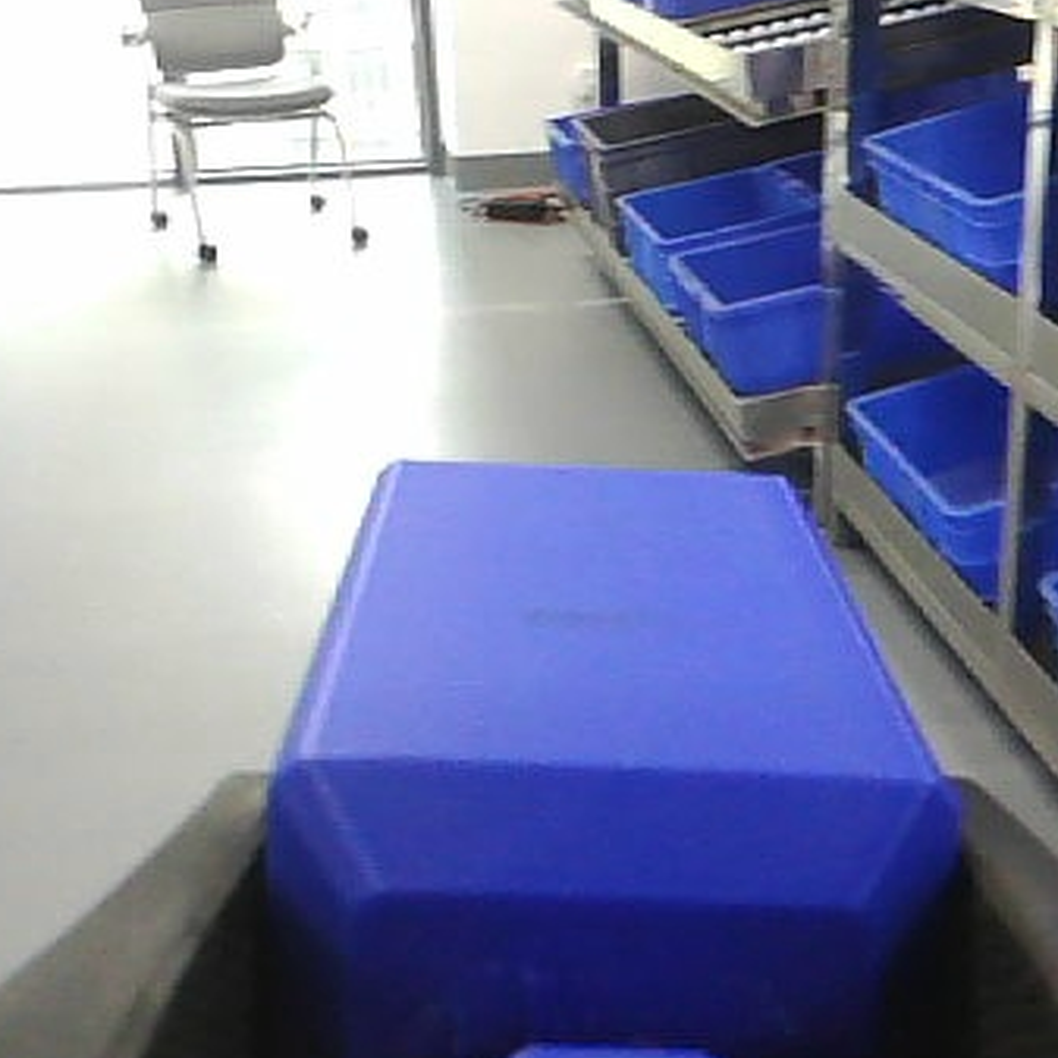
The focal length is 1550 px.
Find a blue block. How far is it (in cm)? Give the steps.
Location: (613, 789)
Endpoints: (271, 885), (946, 885)
Size in pixels = 946 − 271 = 675 px
Real size ≈ 4.5 cm
Depth = focal length × real size ÷ size in pixels = 1550 × 4.5 ÷ 675 = 10.3 cm
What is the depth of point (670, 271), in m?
2.85
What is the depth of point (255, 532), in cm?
265.3
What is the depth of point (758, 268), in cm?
285.9
